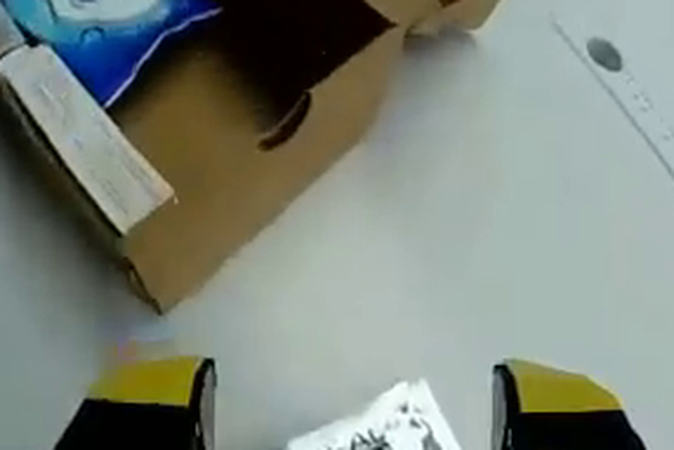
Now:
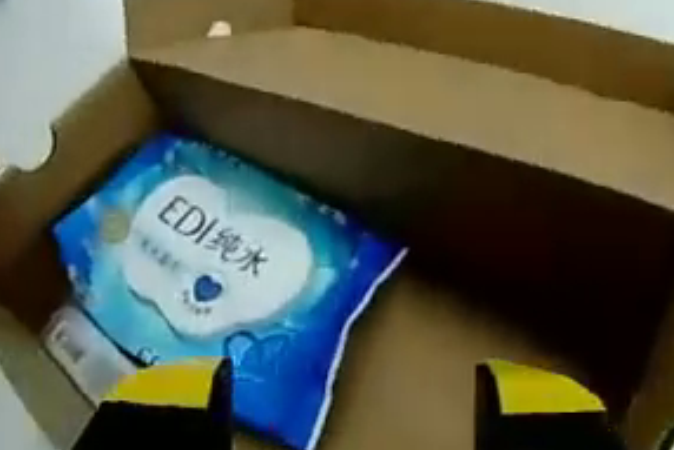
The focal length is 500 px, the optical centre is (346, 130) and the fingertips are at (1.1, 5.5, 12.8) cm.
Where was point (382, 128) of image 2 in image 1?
out of view
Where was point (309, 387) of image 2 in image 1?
[124, 67]
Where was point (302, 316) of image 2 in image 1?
[138, 26]
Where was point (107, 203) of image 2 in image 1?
out of view
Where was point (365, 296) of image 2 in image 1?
[182, 24]
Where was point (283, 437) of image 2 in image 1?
[96, 91]
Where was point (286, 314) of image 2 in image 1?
[129, 22]
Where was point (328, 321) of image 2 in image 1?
[152, 31]
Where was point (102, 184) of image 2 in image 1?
out of view
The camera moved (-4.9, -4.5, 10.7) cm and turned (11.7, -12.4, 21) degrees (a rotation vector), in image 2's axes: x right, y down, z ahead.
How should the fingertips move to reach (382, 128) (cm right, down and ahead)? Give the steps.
Same point in image 1: out of view, so can't triangulate
Estimated depth ~ 18.2 cm
Right of the camera = (x - centre x) * depth / focal length = (382 - 346) * 18.2 / 500 = 1.3 cm
Down from the camera = (y - centre y) * depth / focal length = (128 - 130) * 18.2 / 500 = -0.1 cm
Offset = (right, down, depth) - fingertips = (1.3, -0.1, 18.2) - (1.1, 5.5, 12.8) = (0.2, -5.6, 5.4) cm
Between the fingers? no
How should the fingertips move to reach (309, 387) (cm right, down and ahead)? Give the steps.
Same point in image 1: (124, 67)
Lens distortion: too large to triangulate
Estimated depth ~ 17.6 cm
Right of the camera ~ -1.4 cm
Down from the camera ~ 10.0 cm
Offset = (right, down, depth) - fingertips = (-1.4, 10.0, 17.6) - (1.1, 5.5, 12.8) = (-2.5, 4.5, 4.8) cm
Between the fingers? no
